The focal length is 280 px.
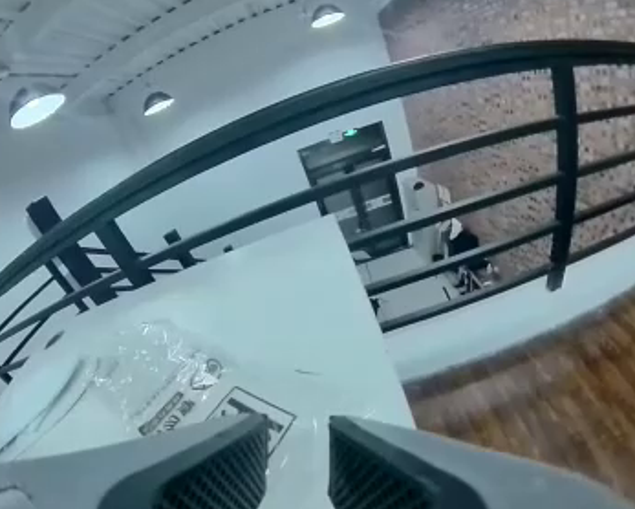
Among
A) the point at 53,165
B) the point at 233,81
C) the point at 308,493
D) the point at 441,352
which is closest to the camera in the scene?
the point at 308,493

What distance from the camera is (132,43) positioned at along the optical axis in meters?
3.07

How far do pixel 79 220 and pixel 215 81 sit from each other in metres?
5.63

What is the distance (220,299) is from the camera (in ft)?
1.27

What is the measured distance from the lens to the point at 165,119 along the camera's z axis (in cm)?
504.6

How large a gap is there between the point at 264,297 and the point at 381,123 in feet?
22.01

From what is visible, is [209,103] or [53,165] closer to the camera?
[53,165]

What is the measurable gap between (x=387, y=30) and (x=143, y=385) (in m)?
6.75

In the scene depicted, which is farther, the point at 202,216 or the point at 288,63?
the point at 202,216

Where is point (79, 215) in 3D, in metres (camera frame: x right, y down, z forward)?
(-0.687, -0.130, 0.649)

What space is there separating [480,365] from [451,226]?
15.297 ft

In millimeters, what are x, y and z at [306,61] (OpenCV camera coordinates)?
(-173, -3940, 5109)

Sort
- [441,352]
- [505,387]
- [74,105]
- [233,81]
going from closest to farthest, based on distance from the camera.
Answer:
[505,387], [441,352], [74,105], [233,81]

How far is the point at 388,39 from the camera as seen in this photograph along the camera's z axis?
496.3 cm

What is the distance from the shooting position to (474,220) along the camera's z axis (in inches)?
179.30

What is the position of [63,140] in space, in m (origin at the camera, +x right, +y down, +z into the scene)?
(-3.864, -1.876, 3.190)

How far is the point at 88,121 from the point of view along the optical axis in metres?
3.82

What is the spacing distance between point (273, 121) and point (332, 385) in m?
0.59

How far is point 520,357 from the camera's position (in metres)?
0.88

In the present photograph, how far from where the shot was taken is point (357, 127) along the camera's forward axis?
6058 mm

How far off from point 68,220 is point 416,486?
3.233 feet

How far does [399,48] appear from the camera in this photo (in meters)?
4.72

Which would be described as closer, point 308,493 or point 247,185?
point 308,493
